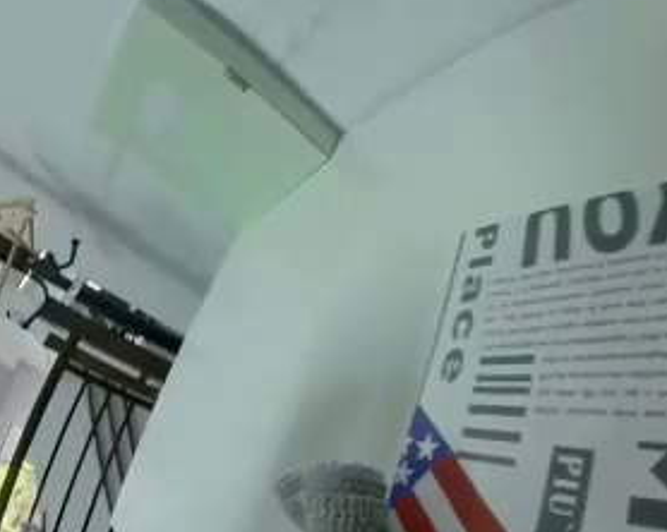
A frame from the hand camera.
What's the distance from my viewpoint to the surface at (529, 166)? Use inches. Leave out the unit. 8.3
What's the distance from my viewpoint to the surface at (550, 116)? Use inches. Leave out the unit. 8.9
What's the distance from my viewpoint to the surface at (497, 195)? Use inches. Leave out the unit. 8.5
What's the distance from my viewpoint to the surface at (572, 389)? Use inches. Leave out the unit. 3.2
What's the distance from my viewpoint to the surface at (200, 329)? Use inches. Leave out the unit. 20.1
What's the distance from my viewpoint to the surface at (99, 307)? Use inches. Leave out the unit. 31.9
